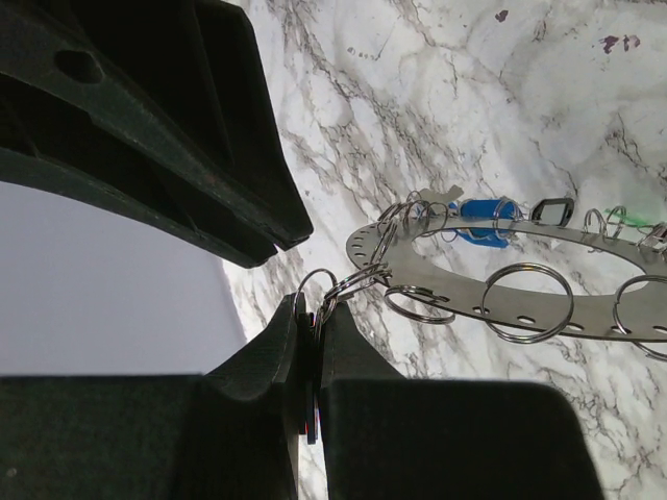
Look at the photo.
**Question:** Find the distance between point column 566, row 352 and the camera. Tell me briefly.
**Answer:** The depth is 305 millimetres.

**Question:** Find the distance between point column 72, row 98 and the camera. Tell me briefly.
**Answer:** The depth is 99 millimetres.

**Question:** Find the distance between point column 408, row 59 and the camera. Tell me briefly.
**Answer:** The depth is 364 millimetres.

**Question:** Find the distance between point column 245, row 20 and the camera. Tell me briefly.
**Answer:** The depth is 137 millimetres.

**Question:** Find the distance between point column 443, row 254 and the camera. Tell me briefly.
**Answer:** The depth is 372 millimetres.

**Question:** Find the distance between point column 631, row 384 and the camera. Tell me briefly.
**Answer:** The depth is 277 millimetres.

